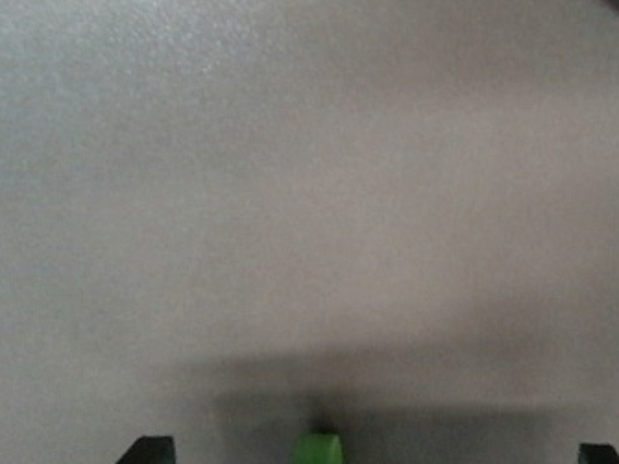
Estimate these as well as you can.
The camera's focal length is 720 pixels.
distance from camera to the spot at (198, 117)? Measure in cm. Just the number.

14.6

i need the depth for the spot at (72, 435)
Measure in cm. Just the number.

17.4

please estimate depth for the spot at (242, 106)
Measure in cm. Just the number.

14.3

